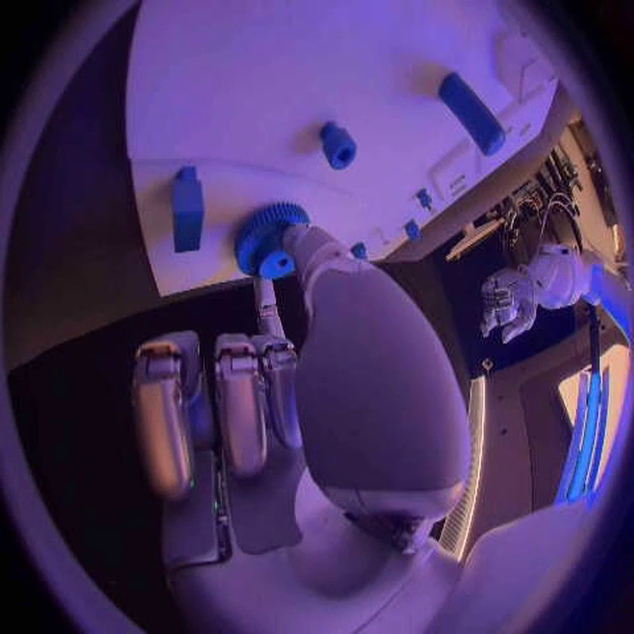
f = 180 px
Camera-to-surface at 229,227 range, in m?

0.106 meters

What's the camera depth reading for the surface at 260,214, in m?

0.108 meters

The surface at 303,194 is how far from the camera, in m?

0.111 meters

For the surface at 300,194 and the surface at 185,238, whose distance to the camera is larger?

the surface at 300,194

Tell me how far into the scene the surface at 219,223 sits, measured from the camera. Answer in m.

0.099 meters

